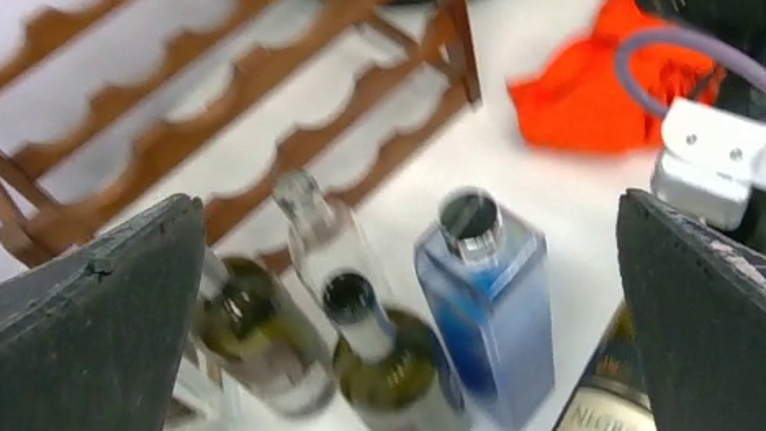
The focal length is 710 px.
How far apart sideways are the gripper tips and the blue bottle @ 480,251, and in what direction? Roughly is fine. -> 4 cm to the right
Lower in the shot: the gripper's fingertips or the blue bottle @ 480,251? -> the blue bottle @ 480,251
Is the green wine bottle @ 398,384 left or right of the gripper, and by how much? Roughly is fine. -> 1 cm to the left
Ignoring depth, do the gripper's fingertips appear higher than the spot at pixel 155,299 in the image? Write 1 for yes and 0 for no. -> 1
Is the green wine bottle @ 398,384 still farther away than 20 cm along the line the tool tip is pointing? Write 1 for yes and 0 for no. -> 0
